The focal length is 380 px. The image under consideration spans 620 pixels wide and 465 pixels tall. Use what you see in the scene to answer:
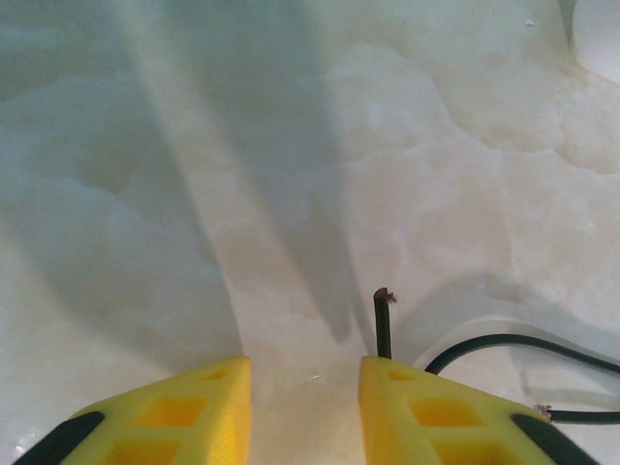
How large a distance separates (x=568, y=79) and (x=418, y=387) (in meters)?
0.100

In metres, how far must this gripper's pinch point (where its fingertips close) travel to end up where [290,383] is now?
0.006

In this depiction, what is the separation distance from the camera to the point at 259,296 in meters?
0.096

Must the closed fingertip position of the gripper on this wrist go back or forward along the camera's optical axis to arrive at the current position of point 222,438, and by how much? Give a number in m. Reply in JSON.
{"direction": "back", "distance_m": 0.031}

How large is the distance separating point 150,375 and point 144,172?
0.162ft

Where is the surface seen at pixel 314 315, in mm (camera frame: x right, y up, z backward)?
(3, -20, -98)

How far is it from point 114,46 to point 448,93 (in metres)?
0.088

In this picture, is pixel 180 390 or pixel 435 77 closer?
pixel 180 390

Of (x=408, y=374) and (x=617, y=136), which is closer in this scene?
(x=408, y=374)

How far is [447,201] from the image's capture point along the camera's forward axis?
0.339ft

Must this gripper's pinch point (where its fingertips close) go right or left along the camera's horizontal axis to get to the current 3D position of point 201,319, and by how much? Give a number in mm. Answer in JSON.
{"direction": "left", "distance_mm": 26}

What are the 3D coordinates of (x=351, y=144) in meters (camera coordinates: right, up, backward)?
(0.013, 0.024, -0.100)

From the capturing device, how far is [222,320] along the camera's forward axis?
0.310 feet

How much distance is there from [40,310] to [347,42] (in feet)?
0.335

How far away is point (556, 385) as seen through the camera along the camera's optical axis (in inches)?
4.17

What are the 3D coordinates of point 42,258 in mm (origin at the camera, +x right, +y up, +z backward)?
(-62, -5, -89)

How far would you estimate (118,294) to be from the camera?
0.300ft

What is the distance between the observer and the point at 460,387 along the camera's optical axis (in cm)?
7.4

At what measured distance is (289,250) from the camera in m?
0.097

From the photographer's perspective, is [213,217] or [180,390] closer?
[180,390]

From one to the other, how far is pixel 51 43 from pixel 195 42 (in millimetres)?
34

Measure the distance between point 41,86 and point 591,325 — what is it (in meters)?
0.159

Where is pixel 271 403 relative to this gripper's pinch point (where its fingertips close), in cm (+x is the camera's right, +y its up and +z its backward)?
(-0.9, -0.8, -0.2)

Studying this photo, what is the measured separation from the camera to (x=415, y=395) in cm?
7.1

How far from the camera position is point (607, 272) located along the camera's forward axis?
4.31 inches
